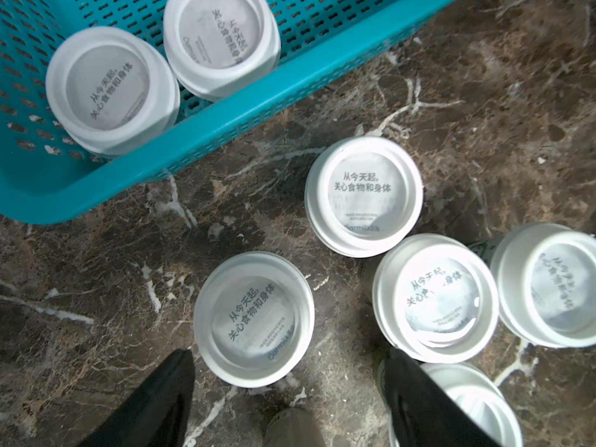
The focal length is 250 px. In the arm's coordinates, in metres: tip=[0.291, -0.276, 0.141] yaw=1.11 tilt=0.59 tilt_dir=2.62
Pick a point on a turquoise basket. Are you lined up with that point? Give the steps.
Turquoise basket: pixel (91, 186)
Going straight down, the gripper lands at: (285, 320)
Error right in the picture ≈ -0.091 m
Error up in the picture ≈ 0.066 m
Picture right, in the arm's axes = (cos(yaw), sin(yaw)) = (cos(1.11), sin(1.11)) = (0.445, 0.896)
Picture up, in the arm's axes = (-sin(yaw), cos(yaw)) = (-0.896, 0.445)
Move = error right · picture right + error up · picture up = -0.091 · (0.445, 0.896) + 0.066 · (-0.896, 0.445) = (-0.100, -0.052) m
New position = tip + move = (0.291, -0.276) + (-0.100, -0.052) = (0.191, -0.328) m
Length of the move = √((-0.100)² + (-0.052)²) = 0.113 m
Lined up (within 0.02 m)? 0.113 ≥ 0.02, so no
